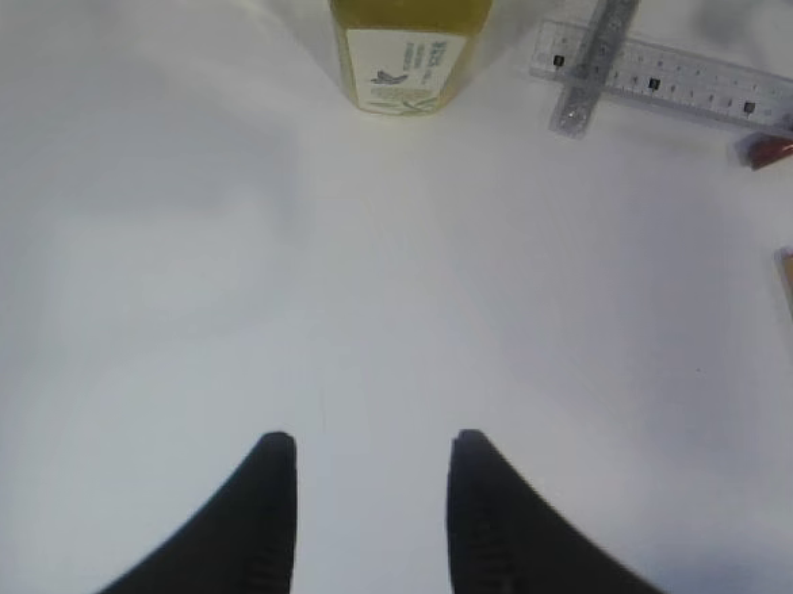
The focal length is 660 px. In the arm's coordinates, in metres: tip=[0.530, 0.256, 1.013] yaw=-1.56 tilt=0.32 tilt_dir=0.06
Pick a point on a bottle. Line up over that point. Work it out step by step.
Bottle: at (410, 56)
Where the gripper would land: (372, 339)
Error right in the picture: about 0.013 m
Error up in the picture: about 0.121 m
Picture right, in the arm's axes = (cos(yaw), sin(yaw)) = (cos(-1.56), sin(-1.56)) = (0.011, -1.000)
Picture up, in the arm's axes = (-sin(yaw), cos(yaw)) = (1.000, 0.011)
Move = error right * picture right + error up * picture up = 0.013 * (0.011, -1.000) + 0.121 * (1.000, 0.011) = (0.121, -0.012) m
New position = tip + move = (0.530, 0.256) + (0.121, -0.012) = (0.651, 0.244) m
Distance to move = sqrt(0.121^2 + (-0.012)^2) = 0.122 m
Lined up before the move (within 0.02 m)? 0.122 >= 0.02, so no
